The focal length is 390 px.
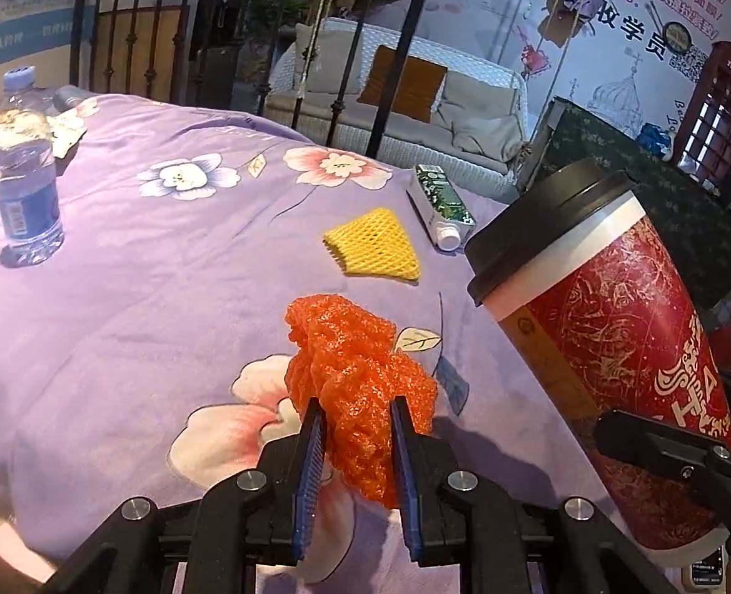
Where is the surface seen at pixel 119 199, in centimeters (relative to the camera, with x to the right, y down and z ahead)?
(-29.4, -12.0, 38.3)

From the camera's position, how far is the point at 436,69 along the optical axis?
1.618m

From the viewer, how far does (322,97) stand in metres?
1.561

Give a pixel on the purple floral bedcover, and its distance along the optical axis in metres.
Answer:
(109, 299), 0.253 metres

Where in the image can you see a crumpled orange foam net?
(352, 374)

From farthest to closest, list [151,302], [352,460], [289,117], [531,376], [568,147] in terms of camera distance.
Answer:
[568,147] → [289,117] → [531,376] → [151,302] → [352,460]

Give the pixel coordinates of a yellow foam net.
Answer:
(374,243)

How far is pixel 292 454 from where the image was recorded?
88 millimetres

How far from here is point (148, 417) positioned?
192 mm

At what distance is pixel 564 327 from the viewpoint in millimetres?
123

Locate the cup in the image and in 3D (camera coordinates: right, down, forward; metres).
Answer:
(609, 331), at (0.083, 0.011, 0.112)

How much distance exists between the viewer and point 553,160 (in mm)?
1994

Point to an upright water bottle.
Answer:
(27,187)

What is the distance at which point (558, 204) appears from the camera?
0.385 ft

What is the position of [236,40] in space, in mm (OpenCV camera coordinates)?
(-589, -1191, 1416)

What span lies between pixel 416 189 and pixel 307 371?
0.413 m

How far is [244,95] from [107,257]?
1.838 meters

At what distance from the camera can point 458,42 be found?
2.065m

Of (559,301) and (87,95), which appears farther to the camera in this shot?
(87,95)

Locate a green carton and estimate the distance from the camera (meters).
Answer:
[443,206], 0.449 meters

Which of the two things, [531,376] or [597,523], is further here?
[531,376]

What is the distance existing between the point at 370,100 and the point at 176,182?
4.956ft

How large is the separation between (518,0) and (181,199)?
256.9 cm
